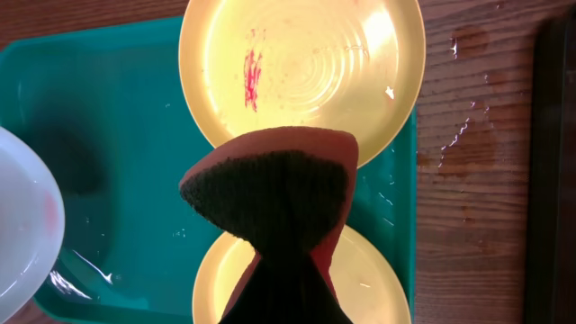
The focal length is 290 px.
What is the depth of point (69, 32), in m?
0.278
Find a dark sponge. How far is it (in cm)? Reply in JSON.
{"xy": [268, 196], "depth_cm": 8.3}
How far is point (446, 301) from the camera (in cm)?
24.5
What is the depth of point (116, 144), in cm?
29.6
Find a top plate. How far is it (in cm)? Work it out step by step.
Pixel: (294, 62)
Edges: (182, 82), (420, 82)
Span in pixels = 420 − 182 = 238 px
Physical span ≈ 18.3 cm
Depth = focal length × physical span ÷ span in pixels = 290 × 18.3 ÷ 238 = 22.3 cm
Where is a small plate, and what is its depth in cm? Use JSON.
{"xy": [366, 283], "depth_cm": 24.5}
